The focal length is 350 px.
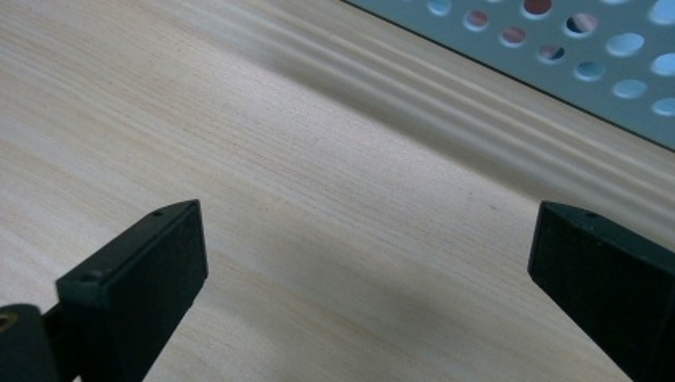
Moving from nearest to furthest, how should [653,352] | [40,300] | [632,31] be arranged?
[653,352] → [632,31] → [40,300]

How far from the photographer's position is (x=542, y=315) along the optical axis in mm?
127

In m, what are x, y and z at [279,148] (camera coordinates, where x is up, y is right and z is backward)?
(0.017, -0.023, -0.141)

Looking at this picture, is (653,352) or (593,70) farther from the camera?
(593,70)

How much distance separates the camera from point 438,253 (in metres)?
0.131

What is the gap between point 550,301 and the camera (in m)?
0.128

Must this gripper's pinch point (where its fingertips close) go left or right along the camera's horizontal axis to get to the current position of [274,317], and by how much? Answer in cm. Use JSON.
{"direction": "left", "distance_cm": 3.1}

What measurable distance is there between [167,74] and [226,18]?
37 millimetres

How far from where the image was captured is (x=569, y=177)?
13.9 cm

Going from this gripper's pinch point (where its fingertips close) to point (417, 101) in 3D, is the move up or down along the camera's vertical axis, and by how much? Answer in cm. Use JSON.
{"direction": "up", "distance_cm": 4.4}

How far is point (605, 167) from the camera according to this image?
141 mm

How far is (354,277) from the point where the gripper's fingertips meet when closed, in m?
0.031

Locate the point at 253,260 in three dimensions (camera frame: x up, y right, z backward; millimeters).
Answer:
(-26, -31, -130)

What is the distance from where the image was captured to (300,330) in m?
0.124

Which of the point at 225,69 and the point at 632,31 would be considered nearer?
the point at 632,31

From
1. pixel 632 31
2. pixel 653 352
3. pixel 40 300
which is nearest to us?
pixel 653 352

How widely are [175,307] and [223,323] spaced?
54 mm

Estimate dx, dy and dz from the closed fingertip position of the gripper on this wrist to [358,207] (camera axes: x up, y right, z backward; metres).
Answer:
(0.000, 0.000, -0.023)

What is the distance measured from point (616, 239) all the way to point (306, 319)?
95 millimetres

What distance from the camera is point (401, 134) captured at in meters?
0.143

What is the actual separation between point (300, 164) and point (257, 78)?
0.142 feet

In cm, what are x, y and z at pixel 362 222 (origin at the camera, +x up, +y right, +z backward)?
(-1.2, 1.0, -13.4)

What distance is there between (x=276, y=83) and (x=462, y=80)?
0.080 m

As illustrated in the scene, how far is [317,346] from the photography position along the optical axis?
0.404ft

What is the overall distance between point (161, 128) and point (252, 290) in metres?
0.076

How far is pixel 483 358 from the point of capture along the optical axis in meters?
0.123

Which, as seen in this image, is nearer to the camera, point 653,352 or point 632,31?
point 653,352
